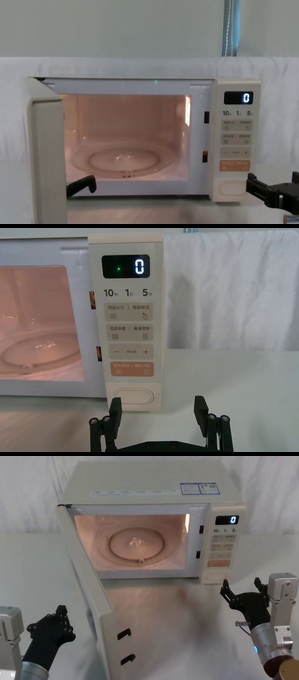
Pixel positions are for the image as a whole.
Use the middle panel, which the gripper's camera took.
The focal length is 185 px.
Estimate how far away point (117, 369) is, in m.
0.250
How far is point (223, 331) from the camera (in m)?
0.573
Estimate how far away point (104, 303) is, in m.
0.216
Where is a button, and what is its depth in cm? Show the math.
Pixel: (134, 396)
Opposite edges: (114, 396), (153, 396)
Size in pixels = 153 - 114 = 39 px
Actual size: about 5.7 cm
Depth = focal length * actual size / size in pixels = 185 * 5.7 / 39 = 27.0 cm
